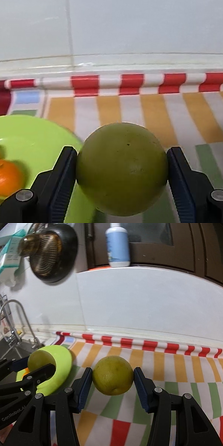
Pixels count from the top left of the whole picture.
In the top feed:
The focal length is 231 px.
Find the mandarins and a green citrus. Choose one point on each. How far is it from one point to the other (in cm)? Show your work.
Mandarins: at (4, 176), depth: about 19.9 cm
Green citrus: at (122, 168), depth: about 9.3 cm
Gap in the image plane: about 12.8 cm
Depth gap = 19.9 - 9.3 = 10.6 cm
Total distance = sqrt(gap in the image plane^2 + depth gap^2) = sqrt(12.8^2 + 10.6^2) = 16.6 cm
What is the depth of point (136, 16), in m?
0.312
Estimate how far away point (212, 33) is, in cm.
33.8
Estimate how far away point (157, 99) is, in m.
0.360
